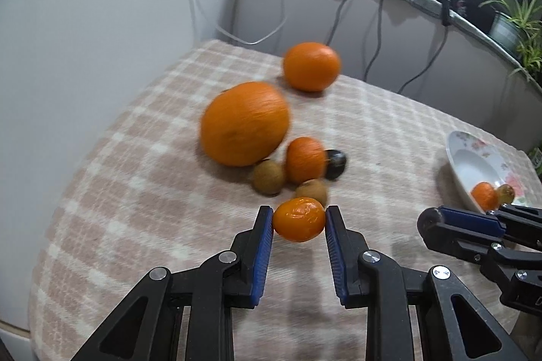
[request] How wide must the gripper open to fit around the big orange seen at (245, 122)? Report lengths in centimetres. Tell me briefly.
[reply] Close to 6.9 cm.
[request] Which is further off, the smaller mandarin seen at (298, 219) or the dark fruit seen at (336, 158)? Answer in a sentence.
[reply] The dark fruit is more distant.
